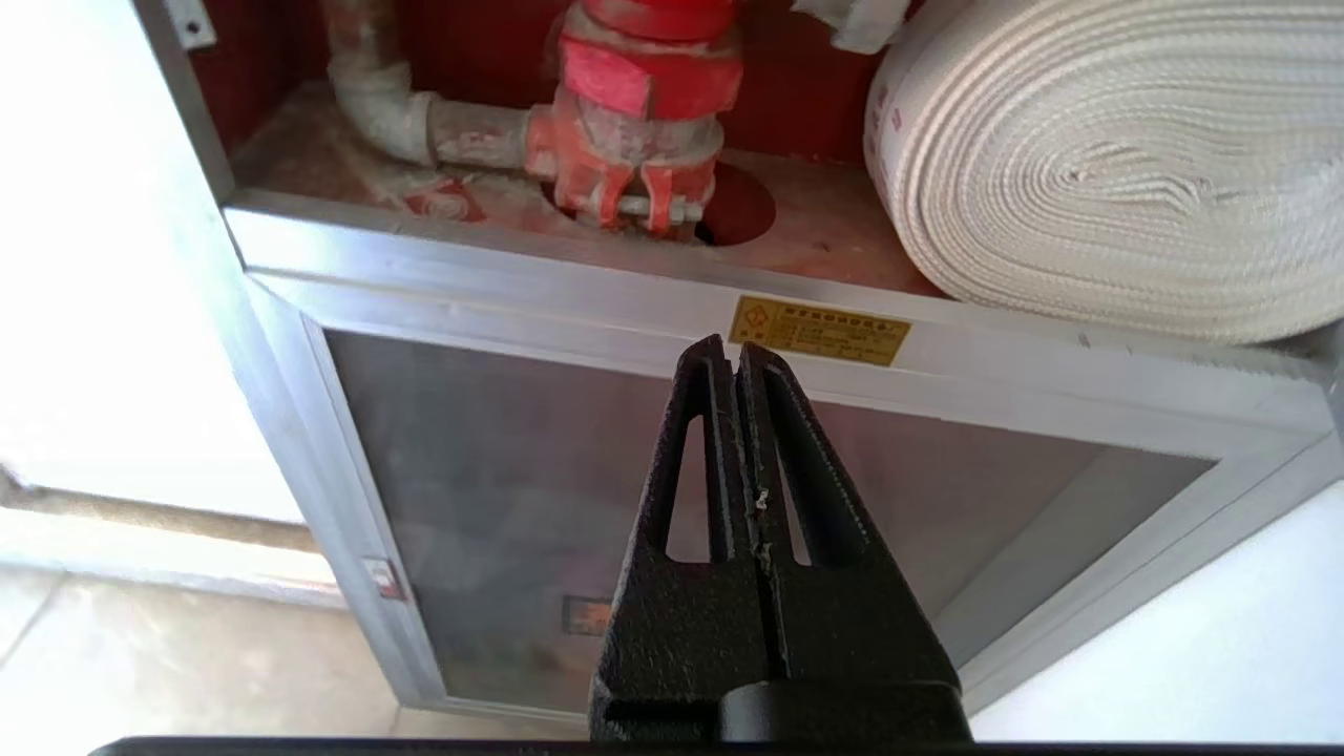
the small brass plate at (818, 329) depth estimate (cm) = 37.0
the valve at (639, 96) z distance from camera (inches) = 12.9
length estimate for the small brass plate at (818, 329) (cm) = 9.6
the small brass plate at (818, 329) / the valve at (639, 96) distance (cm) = 15.2
